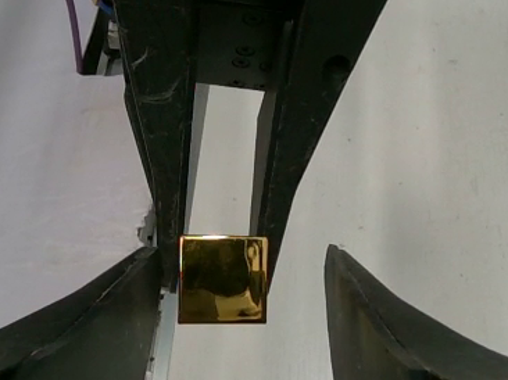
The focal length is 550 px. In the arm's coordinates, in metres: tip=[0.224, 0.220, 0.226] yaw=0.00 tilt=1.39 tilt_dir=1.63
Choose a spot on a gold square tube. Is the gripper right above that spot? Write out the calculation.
Gold square tube: pixel (222, 266)
Going straight down, the gripper lands at: (241, 262)
Error right in the picture ≈ -0.001 m
Error up in the picture ≈ -0.005 m
Picture right, in the arm's axes = (cos(yaw), sin(yaw)) = (cos(0.00), sin(0.00)) = (1.000, 0.000)
Picture up, in the arm's axes = (-sin(yaw), cos(yaw)) = (0.000, 1.000)
Move = error right × picture right + error up × picture up = -0.001 × (1.000, 0.000) + (-0.005) × (0.000, 1.000) = (-0.001, -0.005) m
New position = tip + move = (0.224, 0.220) + (-0.001, -0.005) = (0.223, 0.215) m
Distance to move = √((-0.001)² + (-0.005)²) = 0.005 m
Lined up (within 0.02 m)? 0.005 < 0.02, so yes
